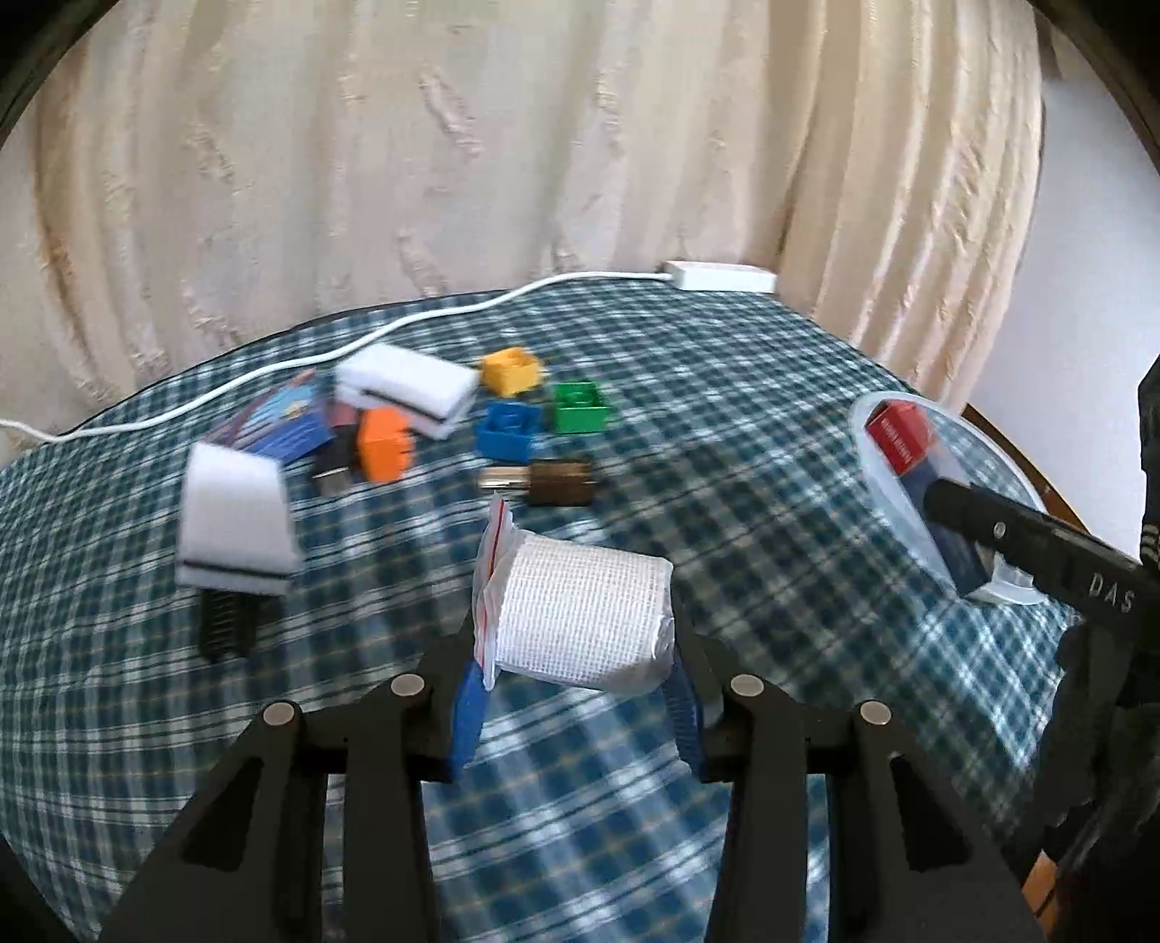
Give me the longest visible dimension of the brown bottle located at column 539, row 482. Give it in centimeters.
roughly 6.2 cm
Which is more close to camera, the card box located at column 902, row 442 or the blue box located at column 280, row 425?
the card box
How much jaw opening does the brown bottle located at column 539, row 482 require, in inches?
roughly 0.9 in
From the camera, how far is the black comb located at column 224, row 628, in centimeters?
roughly 14.9 cm
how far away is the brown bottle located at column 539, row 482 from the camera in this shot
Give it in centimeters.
roughly 22.7 cm
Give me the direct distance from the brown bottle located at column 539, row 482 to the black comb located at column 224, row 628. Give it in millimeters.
roughly 176 mm
